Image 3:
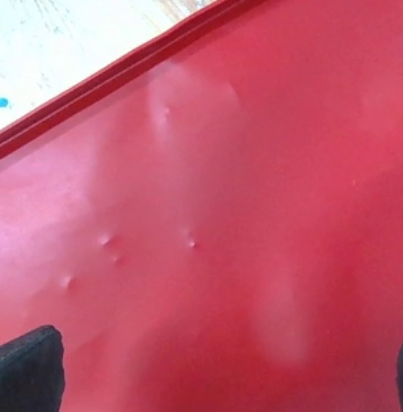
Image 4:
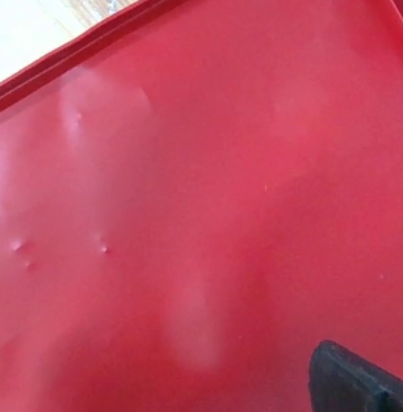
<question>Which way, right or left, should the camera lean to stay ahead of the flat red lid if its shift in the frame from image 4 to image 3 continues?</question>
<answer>right</answer>
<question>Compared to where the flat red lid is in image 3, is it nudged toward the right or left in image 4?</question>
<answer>left</answer>
